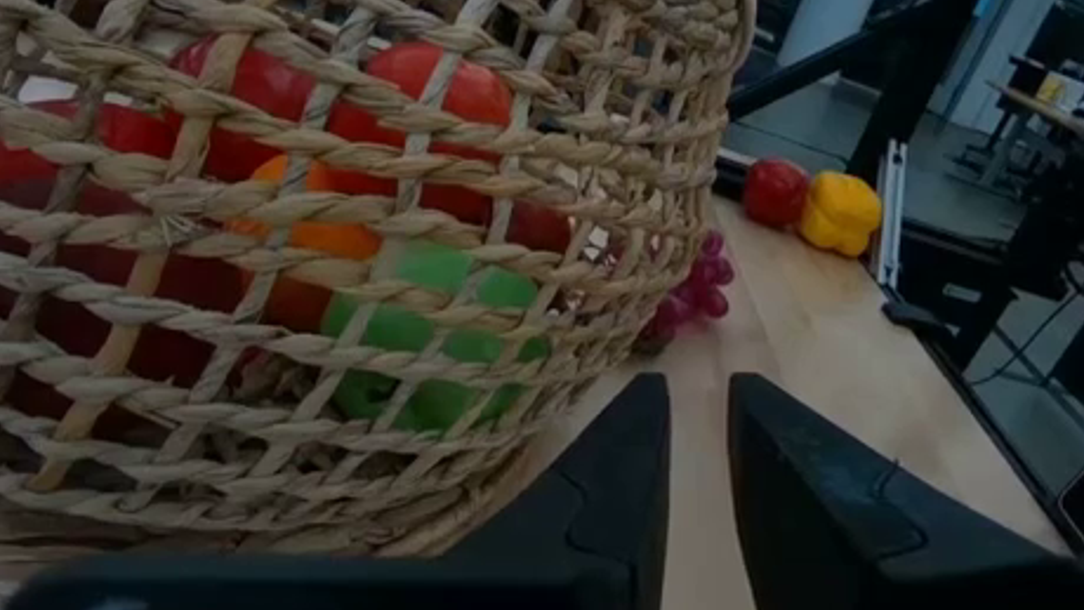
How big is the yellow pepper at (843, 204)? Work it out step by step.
Physical size ≈ 7.0 cm
Edges: (832, 249), (851, 178)
Size in the image = √((851 − 832)² + (249 − 178)²) = 73 px
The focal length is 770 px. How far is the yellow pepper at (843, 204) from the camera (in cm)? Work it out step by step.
Distance from the camera = focal length × physical size / size in the image = 770 × 7.0 / 73 = 73.8 cm
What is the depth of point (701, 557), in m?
0.31
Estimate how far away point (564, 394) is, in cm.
27.9
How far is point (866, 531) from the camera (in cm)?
6.3
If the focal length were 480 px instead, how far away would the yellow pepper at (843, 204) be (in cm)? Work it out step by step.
Distance from the camera = focal length × physical size / size in the image = 480 × 7.0 / 73 = 46.0 cm
